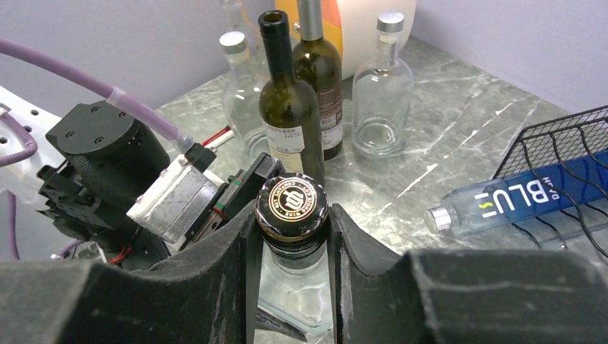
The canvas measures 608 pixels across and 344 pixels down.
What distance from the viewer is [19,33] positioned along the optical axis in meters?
0.50

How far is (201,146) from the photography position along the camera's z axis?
18.8cm

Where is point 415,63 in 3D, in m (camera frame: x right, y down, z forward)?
(0.238, -0.241, 0.697)

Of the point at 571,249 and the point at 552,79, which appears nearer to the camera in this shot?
the point at 571,249

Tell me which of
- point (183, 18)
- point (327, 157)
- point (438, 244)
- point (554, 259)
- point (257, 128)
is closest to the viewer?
point (554, 259)

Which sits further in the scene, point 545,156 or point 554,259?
point 545,156

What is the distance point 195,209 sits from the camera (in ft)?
0.62

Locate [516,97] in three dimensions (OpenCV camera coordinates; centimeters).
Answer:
(40.7, -14.4, 60.5)

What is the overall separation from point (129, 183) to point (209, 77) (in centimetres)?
57.4

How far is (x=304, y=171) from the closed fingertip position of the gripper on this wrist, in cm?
29.1

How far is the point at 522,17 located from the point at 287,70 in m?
0.49

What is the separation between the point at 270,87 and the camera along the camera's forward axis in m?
0.36

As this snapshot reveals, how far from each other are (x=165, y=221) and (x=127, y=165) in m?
0.08

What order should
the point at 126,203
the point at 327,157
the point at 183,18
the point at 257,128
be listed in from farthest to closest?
1. the point at 183,18
2. the point at 327,157
3. the point at 257,128
4. the point at 126,203

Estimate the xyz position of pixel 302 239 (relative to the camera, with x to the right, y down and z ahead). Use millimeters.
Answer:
(-3, 26, 120)

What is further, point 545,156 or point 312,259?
point 545,156

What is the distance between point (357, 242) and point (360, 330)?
2.9cm

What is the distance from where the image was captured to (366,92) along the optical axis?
0.47 m

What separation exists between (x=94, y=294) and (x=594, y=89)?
724mm

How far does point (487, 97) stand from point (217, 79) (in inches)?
23.18

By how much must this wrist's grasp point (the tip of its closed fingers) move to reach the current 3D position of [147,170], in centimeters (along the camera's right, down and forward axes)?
(-12.2, -1.9, 9.4)

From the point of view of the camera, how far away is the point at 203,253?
8.4cm

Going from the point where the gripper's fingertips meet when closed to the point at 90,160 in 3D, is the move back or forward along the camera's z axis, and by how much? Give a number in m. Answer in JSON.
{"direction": "forward", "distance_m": 0.066}

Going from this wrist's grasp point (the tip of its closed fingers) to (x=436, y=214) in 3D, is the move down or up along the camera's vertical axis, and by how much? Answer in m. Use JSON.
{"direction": "down", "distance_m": 0.039}

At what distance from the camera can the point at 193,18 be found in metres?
0.65

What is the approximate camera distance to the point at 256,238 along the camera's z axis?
0.407 ft

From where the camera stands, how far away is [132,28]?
0.59 m
